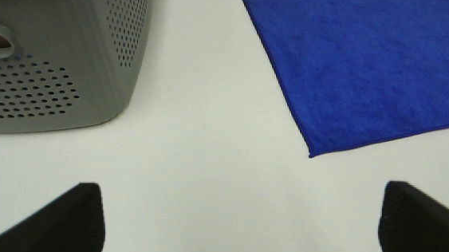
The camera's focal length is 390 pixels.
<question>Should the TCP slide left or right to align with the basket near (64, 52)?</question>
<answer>Left.</answer>
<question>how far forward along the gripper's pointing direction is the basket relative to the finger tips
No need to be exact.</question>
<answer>25 cm.</answer>
